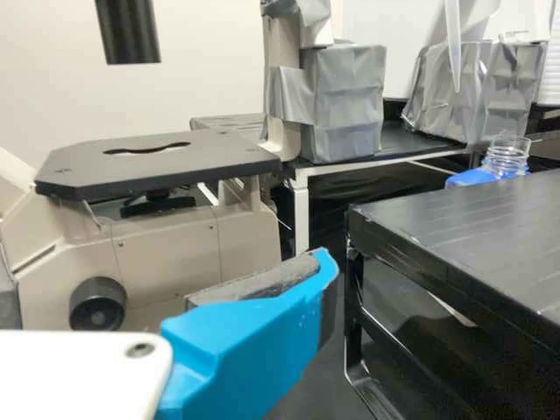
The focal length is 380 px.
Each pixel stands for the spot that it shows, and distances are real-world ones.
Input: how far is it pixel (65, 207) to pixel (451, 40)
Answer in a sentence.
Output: I'd say 398 millimeters.
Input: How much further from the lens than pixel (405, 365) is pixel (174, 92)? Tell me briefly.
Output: Approximately 701 millimeters.
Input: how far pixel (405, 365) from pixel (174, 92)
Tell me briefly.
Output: Close to 885 millimeters.
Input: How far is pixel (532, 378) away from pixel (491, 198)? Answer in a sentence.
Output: That's roughly 165 millimeters.
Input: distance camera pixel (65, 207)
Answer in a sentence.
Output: It's roughly 313 millimeters from the lens.
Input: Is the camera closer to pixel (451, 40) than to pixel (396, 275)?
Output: Yes
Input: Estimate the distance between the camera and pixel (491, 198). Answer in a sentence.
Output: Its depth is about 291 millimeters.
